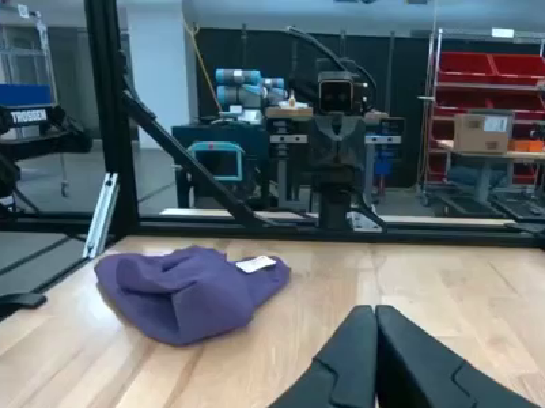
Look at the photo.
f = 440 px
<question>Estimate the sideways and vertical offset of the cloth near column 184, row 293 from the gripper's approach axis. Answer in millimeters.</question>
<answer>Shift 156 mm left and 136 mm down.</answer>
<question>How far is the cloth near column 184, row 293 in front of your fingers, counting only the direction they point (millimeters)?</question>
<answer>287 mm or so.</answer>
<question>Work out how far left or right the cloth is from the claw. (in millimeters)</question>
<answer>Around 156 mm left.</answer>
